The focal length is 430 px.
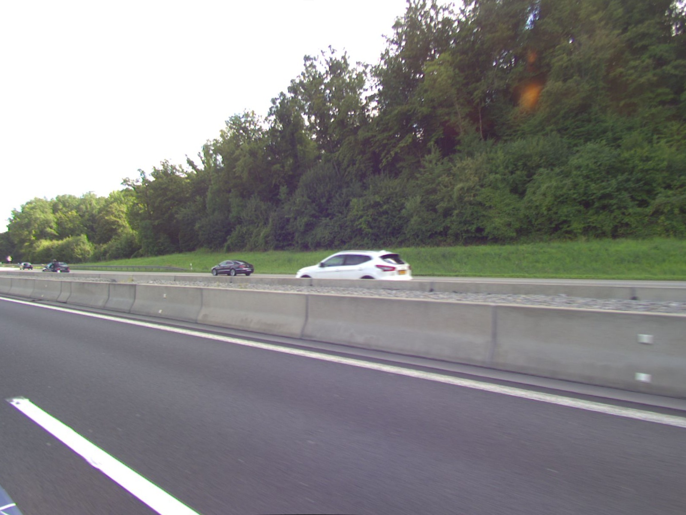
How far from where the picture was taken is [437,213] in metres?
46.8

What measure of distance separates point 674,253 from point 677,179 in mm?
10991

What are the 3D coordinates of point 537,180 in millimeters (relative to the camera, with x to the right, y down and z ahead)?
(17722, -6831, 40750)

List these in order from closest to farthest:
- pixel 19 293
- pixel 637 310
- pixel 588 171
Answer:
pixel 637 310 < pixel 19 293 < pixel 588 171

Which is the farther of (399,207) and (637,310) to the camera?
(399,207)

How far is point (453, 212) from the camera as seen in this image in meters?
44.2

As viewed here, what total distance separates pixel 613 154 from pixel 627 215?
228 inches

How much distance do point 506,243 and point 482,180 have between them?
6462 mm

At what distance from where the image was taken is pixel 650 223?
36.1 metres

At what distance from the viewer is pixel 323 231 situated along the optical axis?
178 ft

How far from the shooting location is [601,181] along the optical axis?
38.1 metres

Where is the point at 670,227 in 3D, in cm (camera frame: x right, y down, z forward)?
(2472, -221, 3436)

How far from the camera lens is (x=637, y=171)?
36.8 metres

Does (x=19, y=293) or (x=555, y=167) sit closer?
(x=19, y=293)

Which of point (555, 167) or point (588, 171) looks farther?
point (555, 167)

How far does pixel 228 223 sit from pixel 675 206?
59.0 m

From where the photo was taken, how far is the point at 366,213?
2022 inches

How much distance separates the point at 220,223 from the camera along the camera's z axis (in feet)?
234

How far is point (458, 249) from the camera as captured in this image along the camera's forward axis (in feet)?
128

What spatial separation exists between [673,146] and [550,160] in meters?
10.3

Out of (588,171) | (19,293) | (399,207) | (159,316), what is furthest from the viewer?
(399,207)

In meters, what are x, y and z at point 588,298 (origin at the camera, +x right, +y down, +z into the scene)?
(3.91, 0.64, 7.16)

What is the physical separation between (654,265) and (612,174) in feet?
52.8
